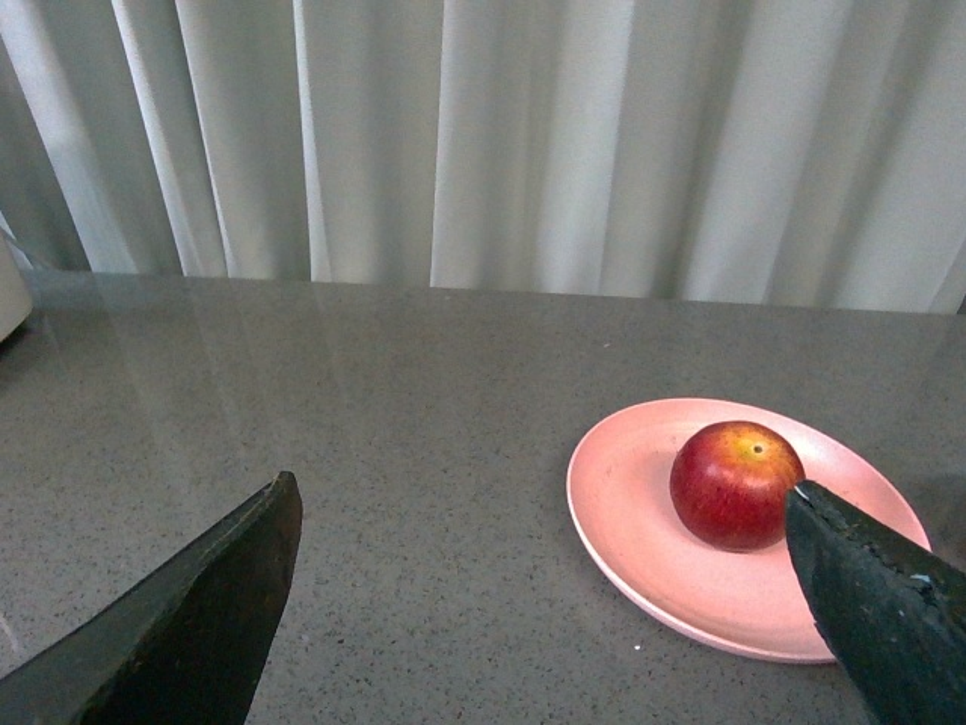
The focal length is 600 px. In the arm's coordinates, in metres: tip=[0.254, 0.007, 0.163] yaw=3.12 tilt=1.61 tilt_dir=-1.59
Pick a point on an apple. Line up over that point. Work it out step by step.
Apple: at (735, 468)
Spot straight below the gripper: below the image
Offset right in the image ≈ 0.146 m
Offset up in the image ≈ 0.209 m
Image right, in the arm's axes = (cos(yaw), sin(yaw)) = (cos(3.12), sin(3.12)) = (-1.000, 0.022)
Image up, in the arm's axes = (-sin(yaw), cos(yaw)) = (-0.022, -1.000)
Move = offset right · image right + offset up · image up = 0.146 · (-1.000, 0.022) + 0.209 · (-0.022, -1.000) = (-0.151, -0.206) m
New position = tip + move = (0.254, 0.007) + (-0.151, -0.206) = (0.103, -0.199) m
Length of the move = √((-0.151)² + (-0.206)²) = 0.255 m
Already lined up (within 0.02 m)? 0.255 ≥ 0.02, so no
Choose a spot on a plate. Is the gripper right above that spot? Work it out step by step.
Plate: at (675, 565)
Spot straight below the gripper: below the image
Offset right in the image ≈ 0.118 m
Offset up in the image ≈ 0.198 m
Image right, in the arm's axes = (cos(yaw), sin(yaw)) = (cos(3.12), sin(3.12)) = (-1.000, 0.022)
Image up, in the arm's axes = (-sin(yaw), cos(yaw)) = (-0.022, -1.000)
Move = offset right · image right + offset up · image up = 0.118 · (-1.000, 0.022) + 0.198 · (-0.022, -1.000) = (-0.122, -0.195) m
New position = tip + move = (0.254, 0.007) + (-0.122, -0.195) = (0.132, -0.188) m
Length of the move = √((-0.122)² + (-0.195)²) = 0.230 m
Lined up (within 0.02 m)? 0.230 ≥ 0.02, so no
